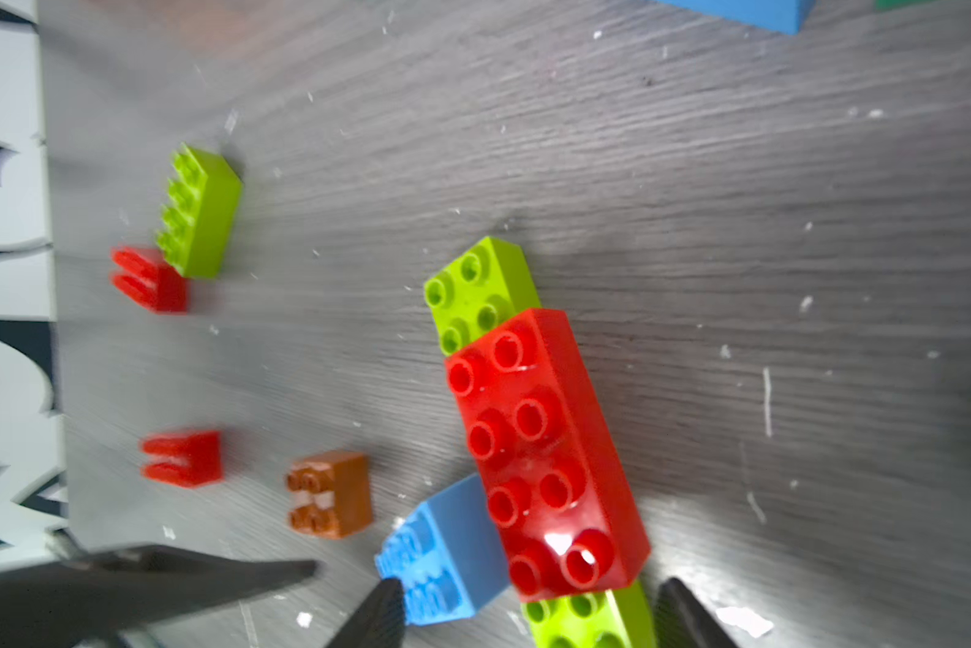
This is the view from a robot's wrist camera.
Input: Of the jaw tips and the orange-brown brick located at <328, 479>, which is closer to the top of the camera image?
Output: the orange-brown brick located at <328, 479>
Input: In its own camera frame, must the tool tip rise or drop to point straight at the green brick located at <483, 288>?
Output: up
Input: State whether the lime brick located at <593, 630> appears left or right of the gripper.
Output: right
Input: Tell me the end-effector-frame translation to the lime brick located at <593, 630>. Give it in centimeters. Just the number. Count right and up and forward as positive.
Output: [1.4, -2.0, 0.5]
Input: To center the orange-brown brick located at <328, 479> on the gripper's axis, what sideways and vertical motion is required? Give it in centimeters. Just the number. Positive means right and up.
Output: [-9.4, -3.7]
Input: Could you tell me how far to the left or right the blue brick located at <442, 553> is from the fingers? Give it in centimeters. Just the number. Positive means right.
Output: -2.7
